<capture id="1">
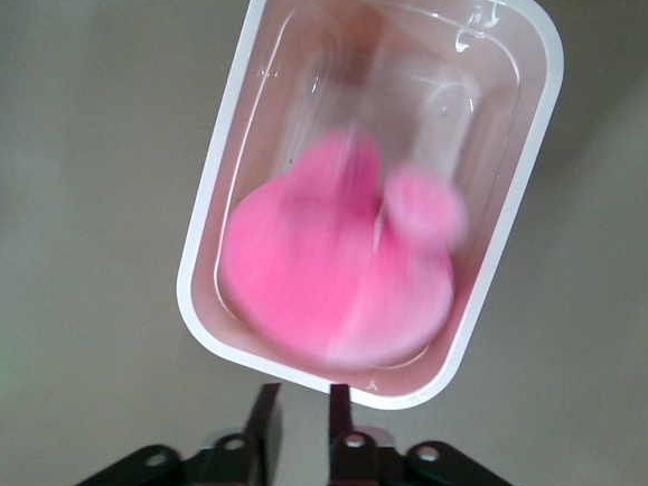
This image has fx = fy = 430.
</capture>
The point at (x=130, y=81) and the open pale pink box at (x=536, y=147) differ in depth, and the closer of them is the open pale pink box at (x=536, y=147).
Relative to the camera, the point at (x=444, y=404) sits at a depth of 48 cm.
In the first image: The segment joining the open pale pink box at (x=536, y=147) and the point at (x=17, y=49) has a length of 55 cm.
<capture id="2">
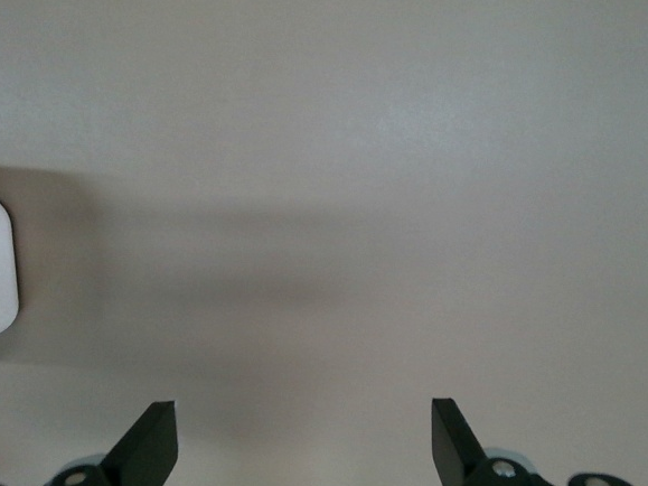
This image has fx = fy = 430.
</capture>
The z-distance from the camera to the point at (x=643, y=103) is 50 cm.
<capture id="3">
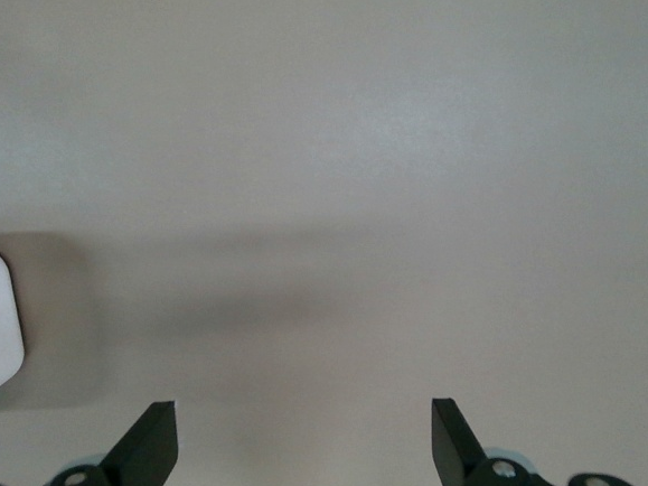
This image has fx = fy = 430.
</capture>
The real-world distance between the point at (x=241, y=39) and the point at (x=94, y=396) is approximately 53 cm.
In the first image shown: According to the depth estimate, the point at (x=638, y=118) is 43 cm from the camera.
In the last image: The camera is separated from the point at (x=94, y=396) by 62 cm.
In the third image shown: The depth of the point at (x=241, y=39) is 54 cm.
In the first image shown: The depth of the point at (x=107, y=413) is 53 cm.
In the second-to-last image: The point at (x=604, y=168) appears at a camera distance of 52 cm.
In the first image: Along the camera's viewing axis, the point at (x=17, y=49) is 49 cm out.
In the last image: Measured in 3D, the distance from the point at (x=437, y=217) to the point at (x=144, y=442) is 49 cm.
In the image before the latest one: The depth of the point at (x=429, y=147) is 53 cm.
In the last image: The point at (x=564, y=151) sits 54 cm from the camera.
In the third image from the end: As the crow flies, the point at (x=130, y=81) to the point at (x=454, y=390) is 50 cm.
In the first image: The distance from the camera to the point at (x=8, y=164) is 50 cm.
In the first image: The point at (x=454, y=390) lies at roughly 48 cm from the camera.
